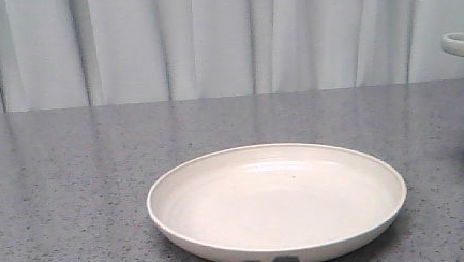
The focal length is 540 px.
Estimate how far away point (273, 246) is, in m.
0.372
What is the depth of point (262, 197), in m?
0.447
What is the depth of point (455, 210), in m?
0.418
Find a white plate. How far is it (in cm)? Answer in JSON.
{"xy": [278, 198], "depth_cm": 44.3}
